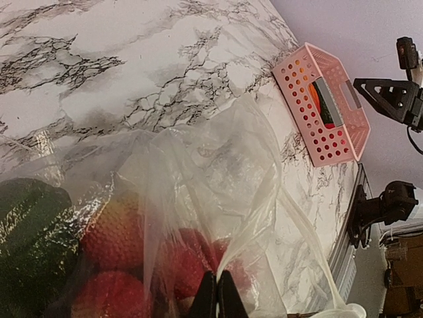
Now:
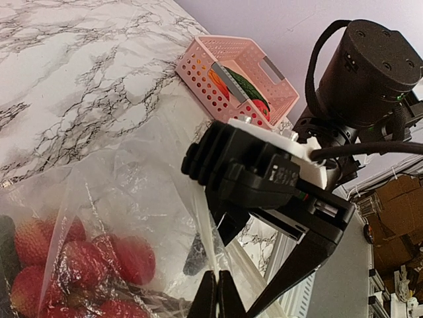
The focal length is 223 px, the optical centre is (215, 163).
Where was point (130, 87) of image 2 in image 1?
[232, 76]
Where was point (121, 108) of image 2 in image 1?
[224, 96]
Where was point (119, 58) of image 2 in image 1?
[222, 41]
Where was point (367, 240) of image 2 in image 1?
[385, 284]
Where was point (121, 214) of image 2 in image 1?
[211, 217]
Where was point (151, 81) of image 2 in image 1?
[251, 75]
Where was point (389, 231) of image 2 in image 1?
[397, 279]
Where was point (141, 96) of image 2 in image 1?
[242, 89]
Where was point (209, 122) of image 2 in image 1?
[295, 136]
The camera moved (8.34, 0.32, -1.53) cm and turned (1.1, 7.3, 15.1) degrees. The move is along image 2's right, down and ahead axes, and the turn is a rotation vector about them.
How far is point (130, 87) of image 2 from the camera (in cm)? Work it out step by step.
Match in image 1: (232, 76)
Lens distortion: too large to triangulate
Depth ≈ 30.4 cm
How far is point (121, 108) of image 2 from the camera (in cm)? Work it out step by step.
Match in image 1: (224, 96)
Lens distortion: too large to triangulate
Depth ≈ 27.8 cm
